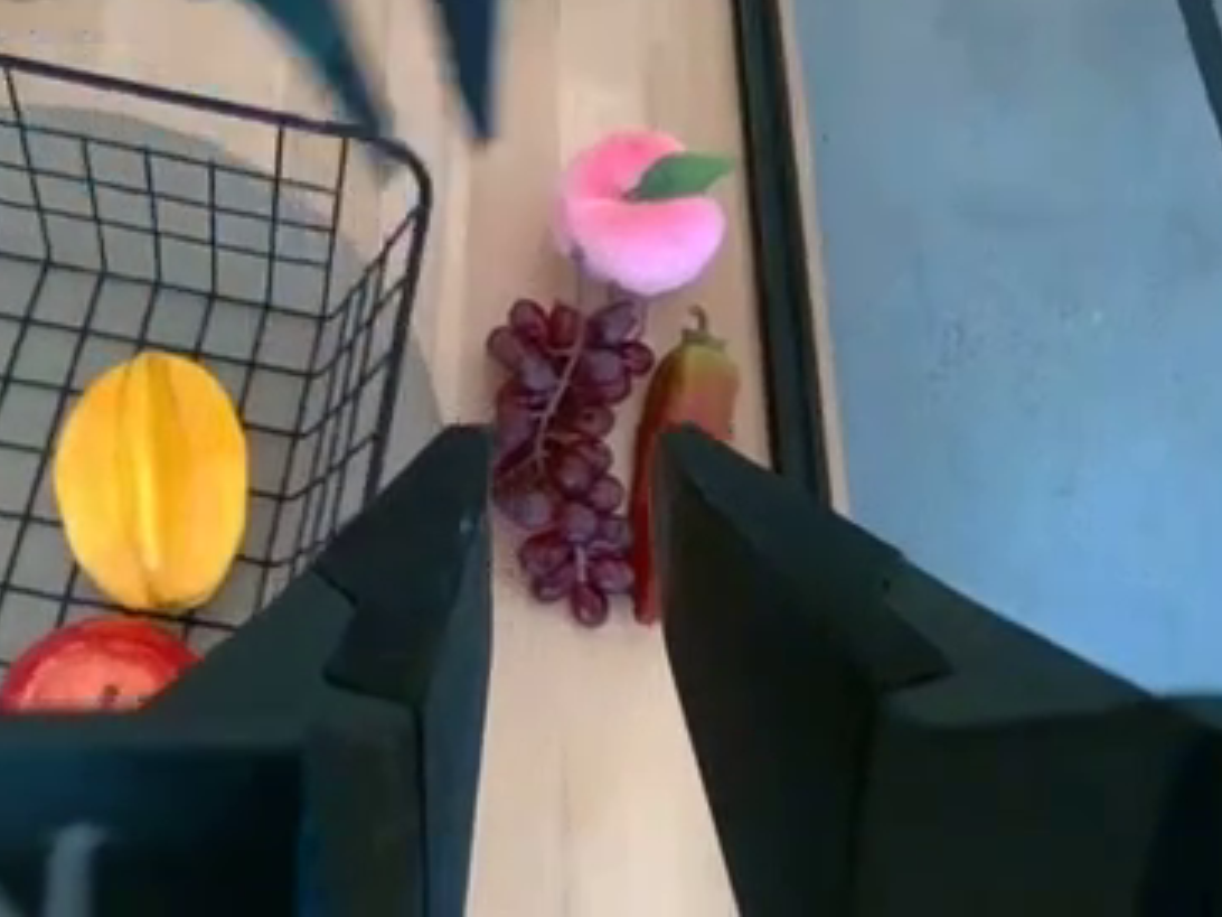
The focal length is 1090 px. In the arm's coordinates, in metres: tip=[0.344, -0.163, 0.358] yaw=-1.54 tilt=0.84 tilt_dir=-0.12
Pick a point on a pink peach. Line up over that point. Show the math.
Pink peach: at (639, 220)
Going straight down, the gripper lands at: (329, 766)
Error right in the image ≈ 0.117 m
Error up in the image ≈ 0.219 m
Image right, in the arm's axes = (cos(yaw), sin(yaw)) = (cos(-1.54), sin(-1.54)) = (0.031, -1.000)
Image up, in the arm's axes = (-sin(yaw), cos(yaw)) = (1.000, 0.031)
Move = error right × image right + error up × image up = 0.117 × (0.031, -1.000) + 0.219 × (1.000, 0.031) = (0.223, -0.110) m
Goal = tip + move = (0.344, -0.163) + (0.223, -0.110) = (0.567, -0.273) m
Distance to move = √(0.223² + (-0.110)²) = 0.249 m
Lined up to begin with (within 0.02 m)? 0.249 ≥ 0.02, so no
